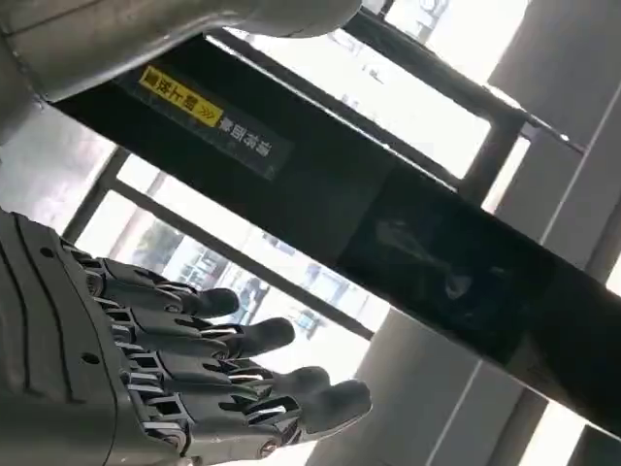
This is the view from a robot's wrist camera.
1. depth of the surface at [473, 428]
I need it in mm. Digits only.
2656
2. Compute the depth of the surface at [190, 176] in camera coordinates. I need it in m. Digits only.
0.448
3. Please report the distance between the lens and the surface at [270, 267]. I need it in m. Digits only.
2.982
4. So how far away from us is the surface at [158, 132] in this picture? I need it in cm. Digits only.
44.2
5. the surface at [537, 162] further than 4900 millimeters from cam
No.
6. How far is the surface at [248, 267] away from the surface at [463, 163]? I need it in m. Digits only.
1.727
